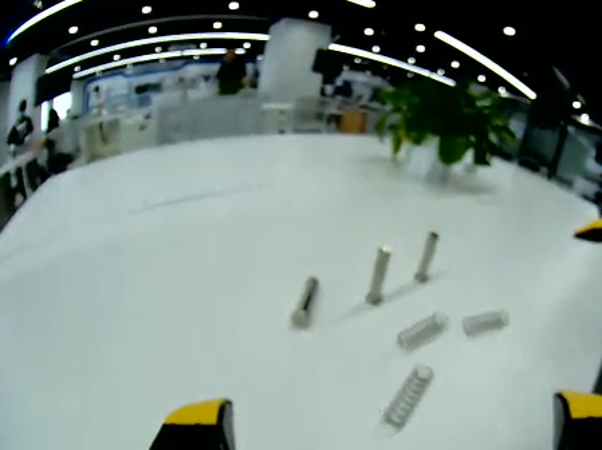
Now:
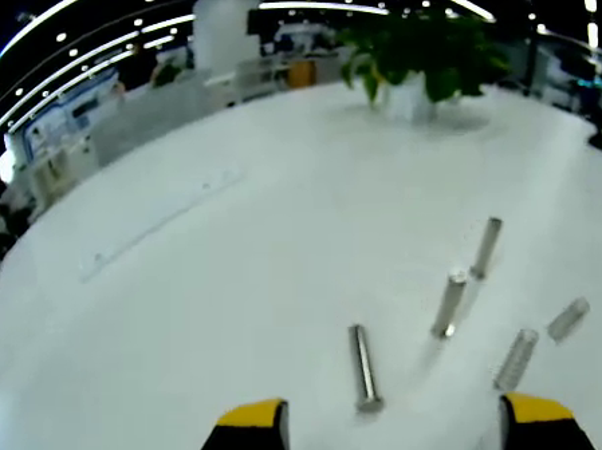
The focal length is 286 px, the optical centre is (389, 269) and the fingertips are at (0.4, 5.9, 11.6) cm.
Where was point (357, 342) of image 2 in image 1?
[309, 286]
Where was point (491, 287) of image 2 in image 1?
[428, 289]
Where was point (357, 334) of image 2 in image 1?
[311, 283]
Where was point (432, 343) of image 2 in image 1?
[364, 305]
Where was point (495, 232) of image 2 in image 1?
[433, 244]
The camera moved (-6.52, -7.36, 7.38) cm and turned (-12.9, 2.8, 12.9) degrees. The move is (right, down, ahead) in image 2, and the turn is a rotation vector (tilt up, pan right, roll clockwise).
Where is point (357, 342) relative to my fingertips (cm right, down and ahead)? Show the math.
In image 1: (309, 286)
Lens distortion: small
Without the rotation = (309, 286) rotated by (12.9, -2.8, -12.9) degrees = (292, 241)
Shift in y = 241 - 342 = -101 px
Pixels from centre = 241 - 269 = -28 px
Depth = (focal length * move down - pixels from centre * move ahead) / shift = (286 * (-7.36) - (-28) * 7.38) / (-101) = (-2104.96 - (-206.64)) / (-101) = -1898.32 / (-101) = 18.8 cm
Right of the camera ~ -2.2 cm
Down from the camera ~ 4.9 cm
From the fingertips = (right, down, depth) - fingertips = (-2.2, 4.9, 18.8) - (0.4, 5.9, 11.6) = (-2.6, -1.0, 7.2) cm
Between the fingers? no
